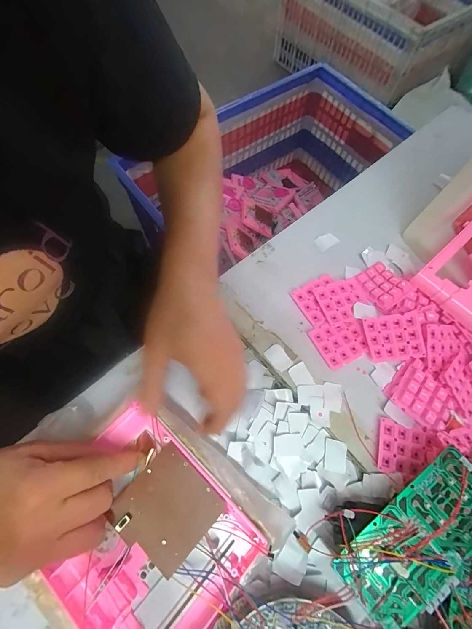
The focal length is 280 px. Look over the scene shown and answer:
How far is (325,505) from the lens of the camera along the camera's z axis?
0.272 m

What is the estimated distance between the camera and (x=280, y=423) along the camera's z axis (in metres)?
0.290

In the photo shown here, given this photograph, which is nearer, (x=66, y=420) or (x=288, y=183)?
(x=66, y=420)

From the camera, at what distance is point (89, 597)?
21.9cm

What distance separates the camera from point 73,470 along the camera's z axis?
0.664 ft

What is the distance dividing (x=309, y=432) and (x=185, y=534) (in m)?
0.143

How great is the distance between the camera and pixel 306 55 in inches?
54.53

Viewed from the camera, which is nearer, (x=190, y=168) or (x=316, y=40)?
(x=190, y=168)

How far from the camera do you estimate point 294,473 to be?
0.924 feet

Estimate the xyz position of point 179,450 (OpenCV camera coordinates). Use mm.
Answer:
(-51, 122, 255)

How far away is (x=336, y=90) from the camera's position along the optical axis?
0.938 m

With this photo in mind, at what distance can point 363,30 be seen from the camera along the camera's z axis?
115.7 cm

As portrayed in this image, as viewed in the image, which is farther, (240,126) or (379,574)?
(240,126)

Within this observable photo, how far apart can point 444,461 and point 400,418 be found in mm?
53

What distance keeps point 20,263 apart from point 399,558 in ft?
1.201

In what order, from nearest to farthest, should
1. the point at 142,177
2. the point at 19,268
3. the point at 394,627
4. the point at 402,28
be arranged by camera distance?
the point at 19,268 → the point at 394,627 → the point at 142,177 → the point at 402,28

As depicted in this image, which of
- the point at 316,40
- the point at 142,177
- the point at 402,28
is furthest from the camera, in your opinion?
the point at 316,40

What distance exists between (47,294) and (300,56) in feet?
5.885

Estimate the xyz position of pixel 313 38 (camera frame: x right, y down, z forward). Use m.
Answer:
(0.354, -1.263, 1.300)

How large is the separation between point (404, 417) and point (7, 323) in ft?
1.214

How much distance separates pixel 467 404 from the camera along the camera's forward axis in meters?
0.295

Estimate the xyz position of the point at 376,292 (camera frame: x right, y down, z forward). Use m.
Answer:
(0.172, -0.026, 0.346)

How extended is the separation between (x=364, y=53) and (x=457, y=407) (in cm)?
148.7
